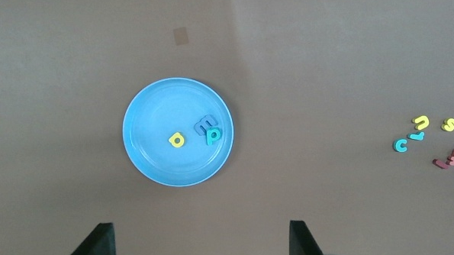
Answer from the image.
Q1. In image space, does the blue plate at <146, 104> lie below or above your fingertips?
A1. above

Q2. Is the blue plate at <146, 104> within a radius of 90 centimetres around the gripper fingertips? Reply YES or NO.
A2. YES

